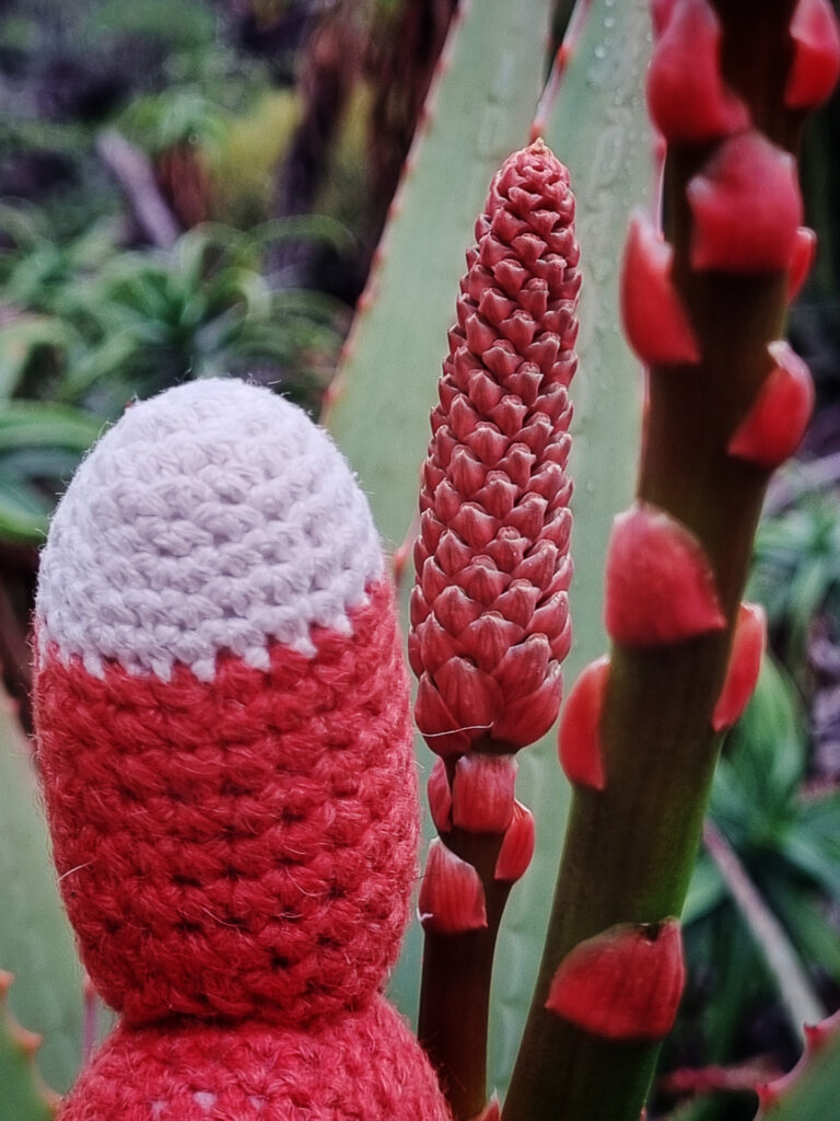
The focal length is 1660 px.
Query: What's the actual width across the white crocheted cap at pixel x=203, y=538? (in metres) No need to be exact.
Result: ~0.05 m.
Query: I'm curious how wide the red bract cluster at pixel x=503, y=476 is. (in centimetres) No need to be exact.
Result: ~2 cm.
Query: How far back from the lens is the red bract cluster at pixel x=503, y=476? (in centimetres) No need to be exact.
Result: ~26 cm.
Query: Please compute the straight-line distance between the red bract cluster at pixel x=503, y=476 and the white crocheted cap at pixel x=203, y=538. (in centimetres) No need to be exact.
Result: ~5 cm.
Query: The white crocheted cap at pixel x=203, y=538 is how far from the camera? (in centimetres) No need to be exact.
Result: ~23 cm.
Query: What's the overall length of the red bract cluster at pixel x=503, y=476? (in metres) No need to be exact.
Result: ~0.10 m.
